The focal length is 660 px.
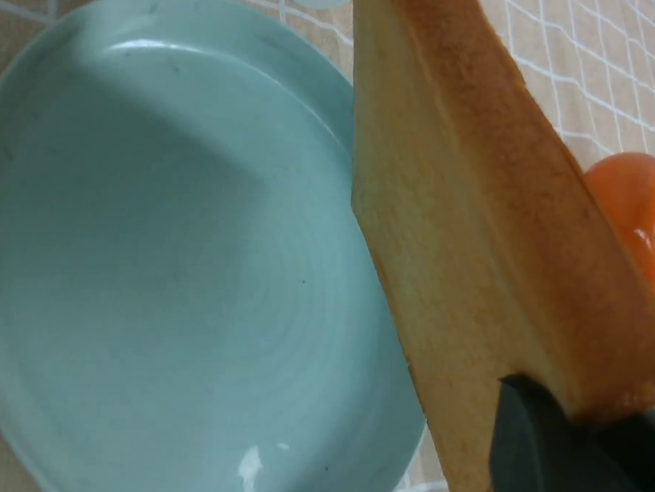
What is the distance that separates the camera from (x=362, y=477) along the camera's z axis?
0.238 meters

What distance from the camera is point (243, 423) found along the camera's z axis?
0.213m

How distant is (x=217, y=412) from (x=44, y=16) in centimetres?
13.1

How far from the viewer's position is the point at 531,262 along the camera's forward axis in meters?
0.100

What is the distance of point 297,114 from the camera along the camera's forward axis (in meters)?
0.260

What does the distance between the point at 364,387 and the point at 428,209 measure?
135 millimetres

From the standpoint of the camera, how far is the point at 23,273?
0.563 feet

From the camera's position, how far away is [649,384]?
0.089 metres

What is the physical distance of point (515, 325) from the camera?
0.347ft

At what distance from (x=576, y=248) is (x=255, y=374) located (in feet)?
0.469

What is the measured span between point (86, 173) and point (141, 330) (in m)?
0.049

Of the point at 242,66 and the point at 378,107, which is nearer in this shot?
the point at 378,107

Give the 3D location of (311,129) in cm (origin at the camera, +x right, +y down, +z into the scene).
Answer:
(-0.6, -4.7, 26.3)

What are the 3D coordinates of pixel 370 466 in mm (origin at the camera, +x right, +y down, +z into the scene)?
(16, 81, 242)

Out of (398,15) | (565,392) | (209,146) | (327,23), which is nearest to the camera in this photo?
(565,392)

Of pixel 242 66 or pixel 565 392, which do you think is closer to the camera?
pixel 565 392

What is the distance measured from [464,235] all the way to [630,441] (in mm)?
43

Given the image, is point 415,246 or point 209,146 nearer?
point 415,246

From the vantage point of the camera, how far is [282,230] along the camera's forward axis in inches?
9.63

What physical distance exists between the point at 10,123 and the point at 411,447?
0.577 feet

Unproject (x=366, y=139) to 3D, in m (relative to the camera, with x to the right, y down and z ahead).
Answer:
(0.011, -0.030, 0.187)

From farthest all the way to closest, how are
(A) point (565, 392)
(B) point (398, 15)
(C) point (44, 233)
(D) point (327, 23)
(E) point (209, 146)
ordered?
(D) point (327, 23) > (E) point (209, 146) > (C) point (44, 233) > (B) point (398, 15) > (A) point (565, 392)

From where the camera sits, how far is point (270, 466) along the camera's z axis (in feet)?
0.712
